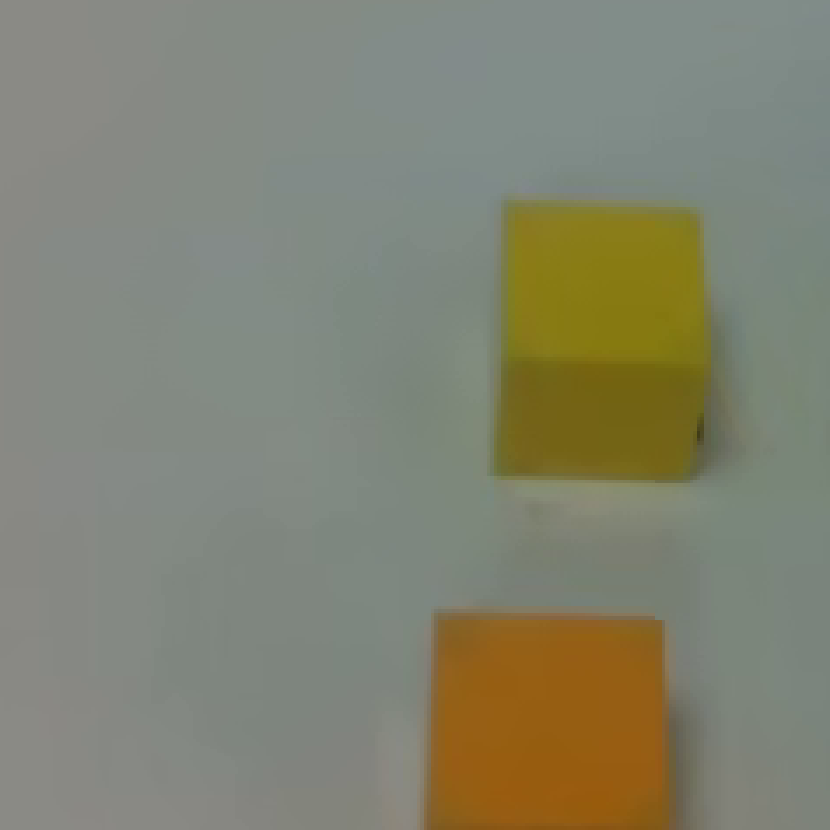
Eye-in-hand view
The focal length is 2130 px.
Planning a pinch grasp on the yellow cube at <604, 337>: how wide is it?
around 4 cm
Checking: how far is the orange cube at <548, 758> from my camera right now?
around 35 cm
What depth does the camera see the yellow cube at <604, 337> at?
around 40 cm
